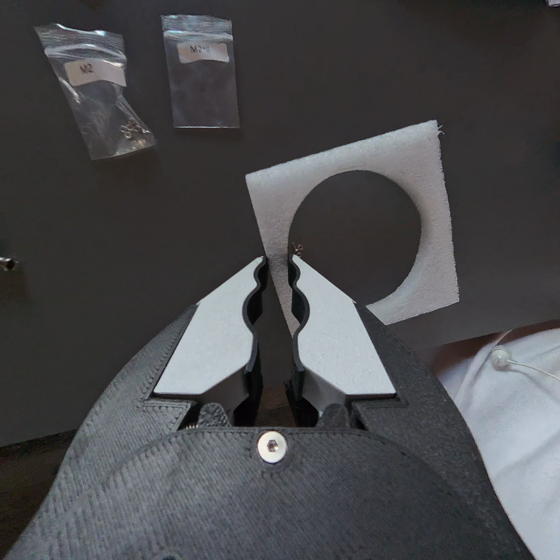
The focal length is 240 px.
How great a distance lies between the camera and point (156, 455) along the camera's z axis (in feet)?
0.161

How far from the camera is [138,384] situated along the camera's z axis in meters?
0.067

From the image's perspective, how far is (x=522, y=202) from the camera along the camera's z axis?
7.79 inches

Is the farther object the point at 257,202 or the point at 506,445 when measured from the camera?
the point at 506,445

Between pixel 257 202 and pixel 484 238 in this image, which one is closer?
pixel 257 202

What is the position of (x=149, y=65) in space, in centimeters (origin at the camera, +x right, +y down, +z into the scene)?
(-8.0, -13.2, 14.7)

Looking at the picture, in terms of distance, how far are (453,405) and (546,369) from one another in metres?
0.211

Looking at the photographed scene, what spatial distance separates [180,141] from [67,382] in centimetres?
17.7

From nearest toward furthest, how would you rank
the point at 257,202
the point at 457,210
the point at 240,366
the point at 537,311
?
the point at 240,366
the point at 257,202
the point at 457,210
the point at 537,311

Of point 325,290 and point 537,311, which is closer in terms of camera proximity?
point 325,290

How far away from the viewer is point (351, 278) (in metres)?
0.183

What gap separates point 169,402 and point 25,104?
19.6 centimetres

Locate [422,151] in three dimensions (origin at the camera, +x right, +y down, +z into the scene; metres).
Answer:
(0.088, -0.080, 0.148)

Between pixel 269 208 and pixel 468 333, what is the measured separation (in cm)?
19.9

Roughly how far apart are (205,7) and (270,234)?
14.6 centimetres

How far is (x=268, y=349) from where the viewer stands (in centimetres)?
18.0

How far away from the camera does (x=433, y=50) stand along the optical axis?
17.2cm

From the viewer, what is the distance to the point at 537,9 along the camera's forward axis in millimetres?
180

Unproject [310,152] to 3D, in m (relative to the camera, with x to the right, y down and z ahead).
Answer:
(0.021, -0.090, 0.168)

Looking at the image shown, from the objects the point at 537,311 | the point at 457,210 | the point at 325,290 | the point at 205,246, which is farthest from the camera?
the point at 537,311

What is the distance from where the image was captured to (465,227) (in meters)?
0.193

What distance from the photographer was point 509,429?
0.570 feet

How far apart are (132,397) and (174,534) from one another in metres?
0.034
